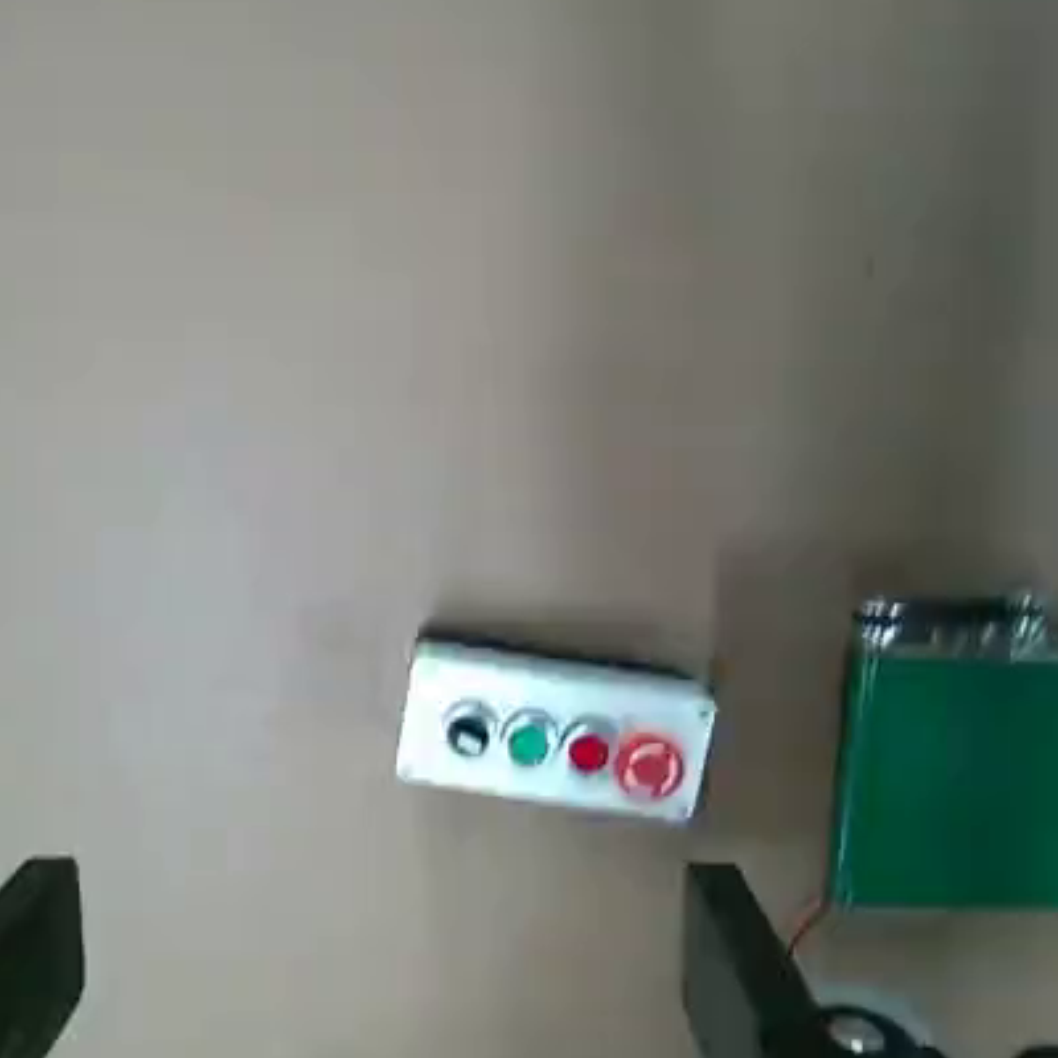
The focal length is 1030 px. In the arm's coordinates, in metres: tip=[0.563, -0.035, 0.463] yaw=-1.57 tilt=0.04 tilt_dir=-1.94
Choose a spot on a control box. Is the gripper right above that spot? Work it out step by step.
Control box: pixel (551, 733)
Going straight down, the gripper lands at: (415, 522)
Offset right in the picture ≈ 0.074 m
Offset up in the picture ≈ -0.109 m
Picture right, in the arm's axes = (cos(yaw), sin(yaw)) = (cos(-1.57), sin(-1.57)) = (0.001, -1.000)
Picture up, in the arm's axes = (-sin(yaw), cos(yaw)) = (1.000, 0.001)
Move = offset right × picture right + offset up × picture up = 0.074 × (0.001, -1.000) + (-0.109) × (1.000, 0.001) = (-0.109, -0.074) m
Goal = tip + move = (0.563, -0.035) + (-0.109, -0.074) = (0.454, -0.109) m
Length of the move = √((-0.109)² + (-0.074)²) = 0.132 m
Lined up (within 0.02 m)? 0.132 ≥ 0.02, so no
